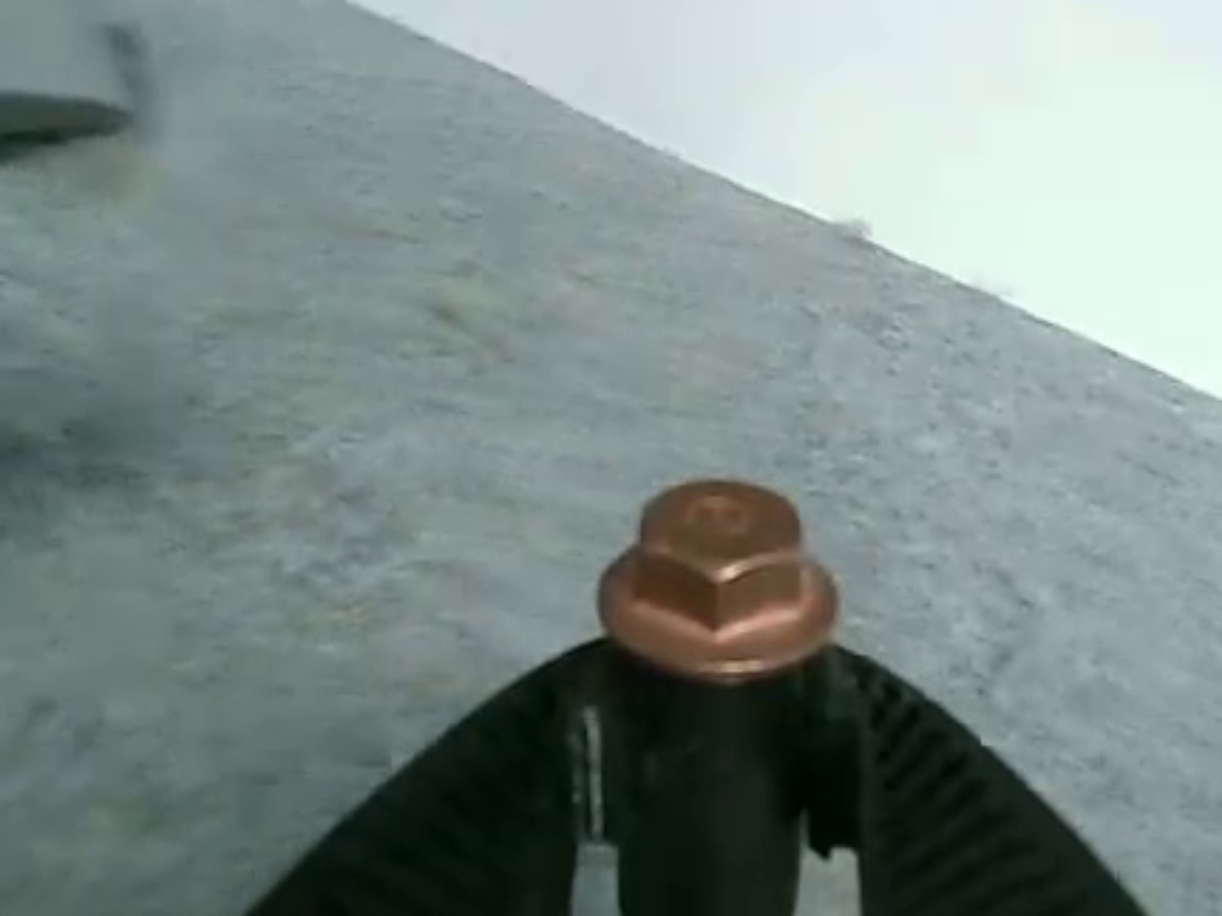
I'm about to grab the copper bolt at <718, 599>. How wide is it in inches?
About 0.8 inches.
What depth would a depth sensor at the camera report for the copper bolt at <718, 599> in inches?
About 4.4 inches.
